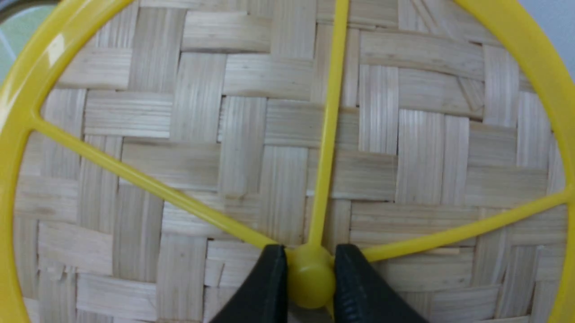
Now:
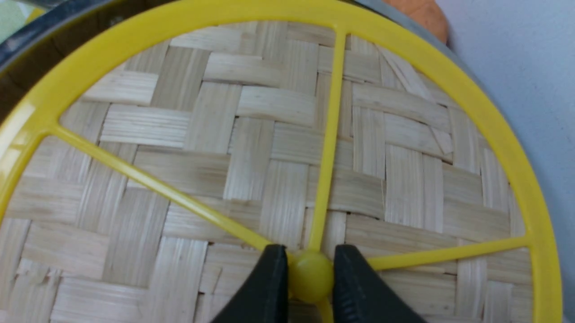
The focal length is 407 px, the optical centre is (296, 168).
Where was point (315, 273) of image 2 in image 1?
moved
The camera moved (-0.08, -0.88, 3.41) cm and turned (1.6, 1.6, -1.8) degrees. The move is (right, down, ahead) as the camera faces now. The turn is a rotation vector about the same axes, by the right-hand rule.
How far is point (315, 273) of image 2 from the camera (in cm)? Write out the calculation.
In image 1: it moved, so can't triangulate
Depth ≈ 10.6 cm
